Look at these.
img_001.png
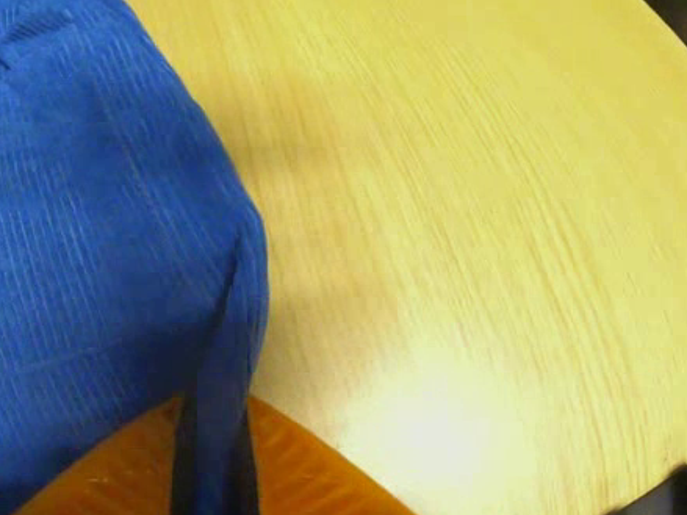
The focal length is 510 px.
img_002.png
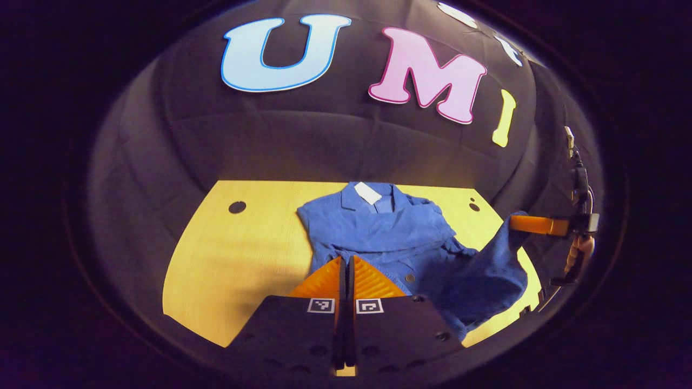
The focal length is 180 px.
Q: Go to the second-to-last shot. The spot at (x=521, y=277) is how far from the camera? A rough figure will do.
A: It's roughly 187 mm from the lens.
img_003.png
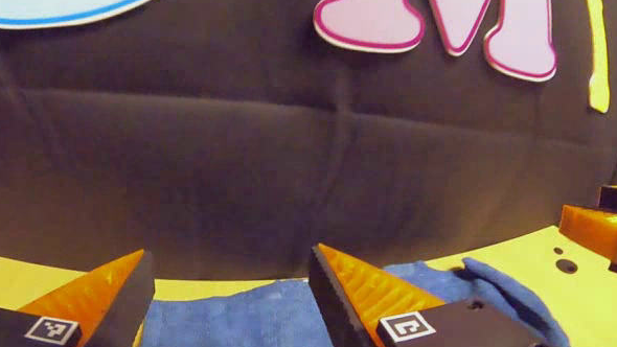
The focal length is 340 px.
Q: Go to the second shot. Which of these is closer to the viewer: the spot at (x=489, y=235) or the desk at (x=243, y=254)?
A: The desk at (x=243, y=254).
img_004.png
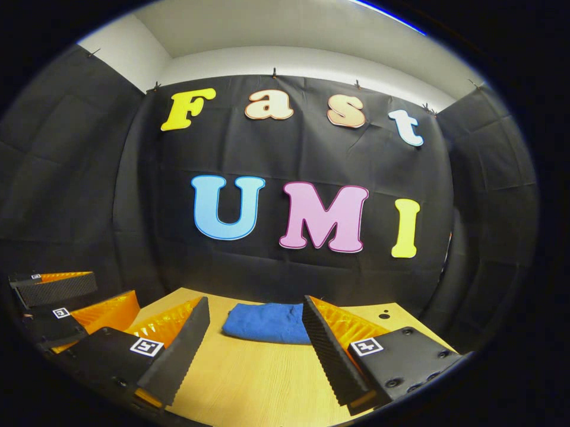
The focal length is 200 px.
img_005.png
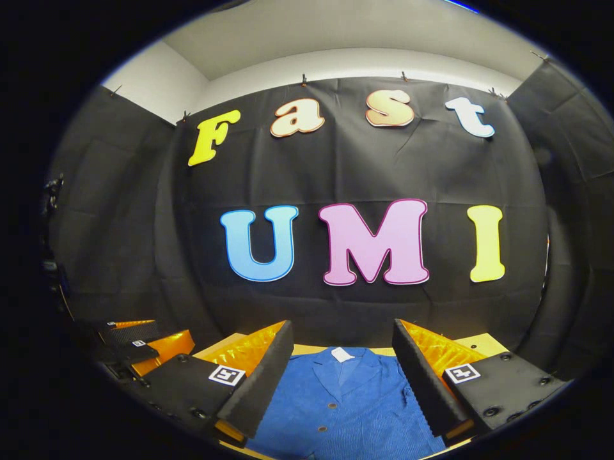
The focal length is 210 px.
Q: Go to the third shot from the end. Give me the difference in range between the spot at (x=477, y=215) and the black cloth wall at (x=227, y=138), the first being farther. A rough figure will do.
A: Depth difference is 187 mm.
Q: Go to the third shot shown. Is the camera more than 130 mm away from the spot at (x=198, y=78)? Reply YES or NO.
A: YES.
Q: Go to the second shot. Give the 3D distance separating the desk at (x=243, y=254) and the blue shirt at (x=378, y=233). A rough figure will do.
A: Close to 327 mm.
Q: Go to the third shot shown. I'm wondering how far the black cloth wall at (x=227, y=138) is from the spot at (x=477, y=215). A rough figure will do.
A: Approximately 427 mm.
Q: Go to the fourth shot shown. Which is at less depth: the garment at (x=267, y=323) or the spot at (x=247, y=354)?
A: The spot at (x=247, y=354) is closer to the camera.
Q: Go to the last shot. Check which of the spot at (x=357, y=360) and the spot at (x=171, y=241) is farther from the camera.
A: It's the spot at (x=171, y=241).
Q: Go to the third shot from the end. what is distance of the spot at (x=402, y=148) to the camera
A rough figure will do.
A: Maybe 386 mm.
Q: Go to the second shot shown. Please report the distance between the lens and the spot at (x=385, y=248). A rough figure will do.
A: That's 369 mm.
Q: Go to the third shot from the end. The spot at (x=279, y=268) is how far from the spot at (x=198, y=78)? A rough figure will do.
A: roughly 304 mm
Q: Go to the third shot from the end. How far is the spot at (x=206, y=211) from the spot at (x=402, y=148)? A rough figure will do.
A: It comes to 239 mm.
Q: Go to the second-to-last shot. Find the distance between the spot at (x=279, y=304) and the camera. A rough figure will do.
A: Depth: 751 mm.
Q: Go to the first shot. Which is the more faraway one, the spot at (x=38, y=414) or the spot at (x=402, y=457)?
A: The spot at (x=402, y=457) is more distant.
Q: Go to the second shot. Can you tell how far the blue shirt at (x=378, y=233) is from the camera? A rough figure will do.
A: Roughly 401 mm.
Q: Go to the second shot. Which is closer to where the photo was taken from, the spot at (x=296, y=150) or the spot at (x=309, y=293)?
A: the spot at (x=309, y=293)
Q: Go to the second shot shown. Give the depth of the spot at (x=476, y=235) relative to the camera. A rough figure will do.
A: Around 467 mm.
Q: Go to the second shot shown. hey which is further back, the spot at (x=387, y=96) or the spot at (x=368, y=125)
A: The spot at (x=368, y=125), it's more distant.
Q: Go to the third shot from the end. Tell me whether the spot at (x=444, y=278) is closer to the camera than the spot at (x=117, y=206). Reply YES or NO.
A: NO.
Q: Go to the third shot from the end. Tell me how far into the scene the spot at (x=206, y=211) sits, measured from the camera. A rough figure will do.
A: The camera is 359 mm from the spot at (x=206, y=211).
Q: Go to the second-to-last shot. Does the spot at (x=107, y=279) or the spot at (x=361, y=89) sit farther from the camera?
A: The spot at (x=361, y=89) is the more distant one.
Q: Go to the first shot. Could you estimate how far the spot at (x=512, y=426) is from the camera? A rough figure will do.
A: The spot at (x=512, y=426) sits about 166 mm away.
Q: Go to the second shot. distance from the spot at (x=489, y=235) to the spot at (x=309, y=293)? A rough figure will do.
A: roughly 692 mm
